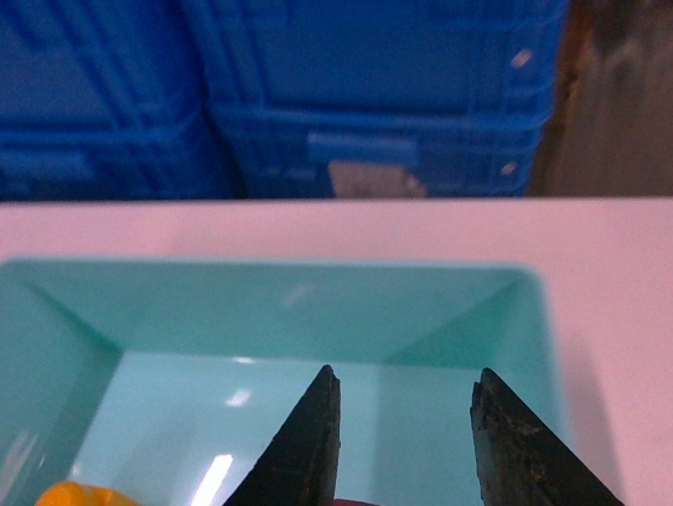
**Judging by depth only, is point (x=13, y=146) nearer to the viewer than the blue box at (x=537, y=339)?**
No.

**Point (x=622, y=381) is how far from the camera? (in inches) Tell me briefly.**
The distance from the camera to point (x=622, y=381) is 11.9 inches.

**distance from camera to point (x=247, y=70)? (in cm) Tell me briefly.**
Seen from the camera, point (x=247, y=70) lies at a depth of 44.5 centimeters.

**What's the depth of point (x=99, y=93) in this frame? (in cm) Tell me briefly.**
The range from the camera to point (x=99, y=93) is 44.7 centimeters.

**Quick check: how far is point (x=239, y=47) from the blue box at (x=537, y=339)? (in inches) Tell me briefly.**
Point (x=239, y=47) and the blue box at (x=537, y=339) are 13.5 inches apart.

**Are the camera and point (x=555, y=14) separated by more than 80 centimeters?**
No.

